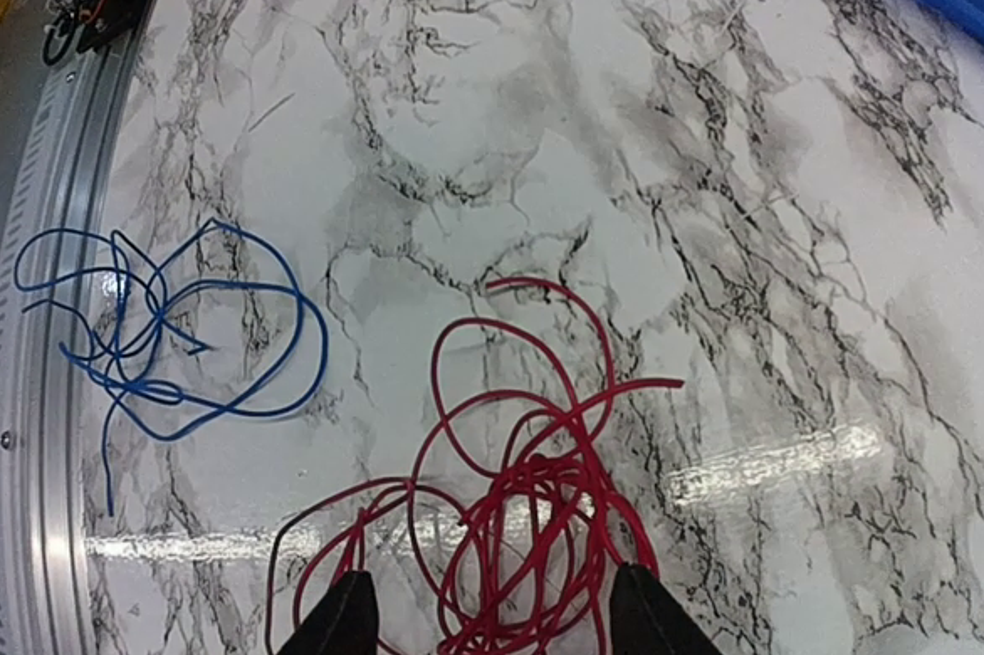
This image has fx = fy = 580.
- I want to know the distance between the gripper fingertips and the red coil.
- 0.085 metres
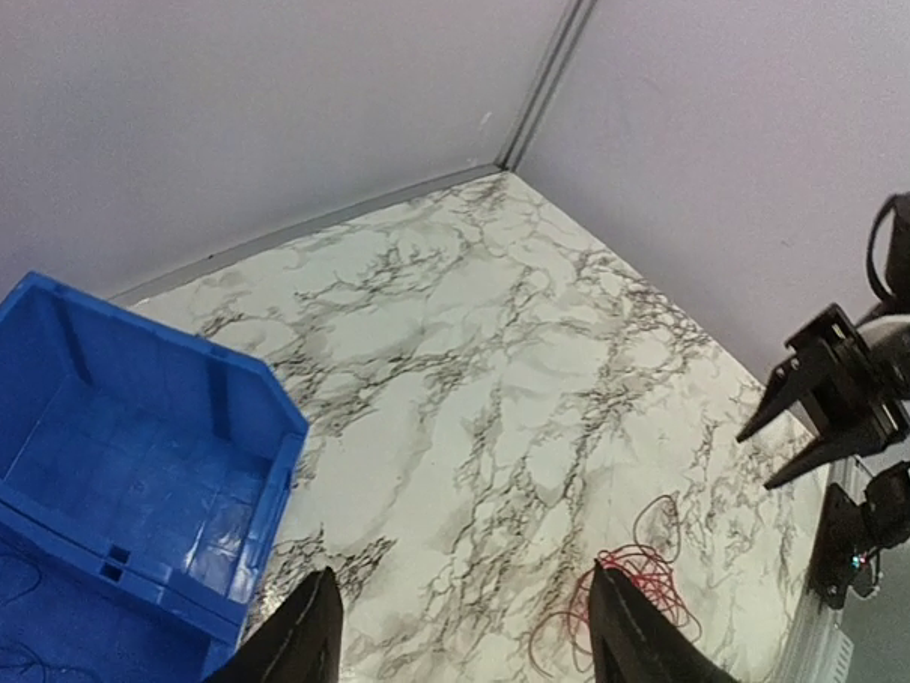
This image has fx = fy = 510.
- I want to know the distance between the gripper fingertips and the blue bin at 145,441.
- 0.353 metres
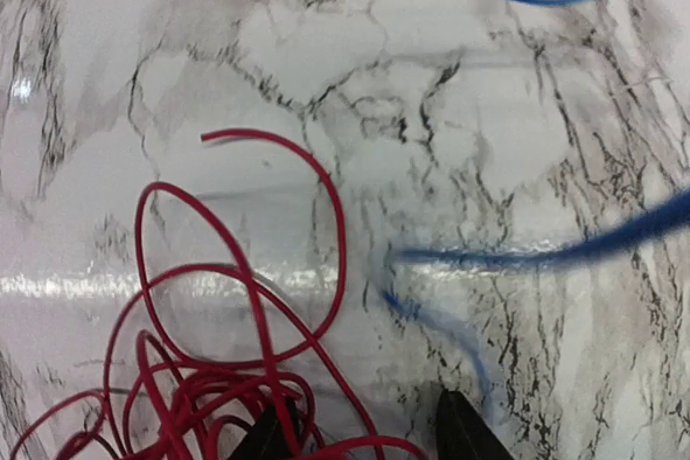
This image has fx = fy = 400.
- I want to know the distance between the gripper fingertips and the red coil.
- 0.033 metres
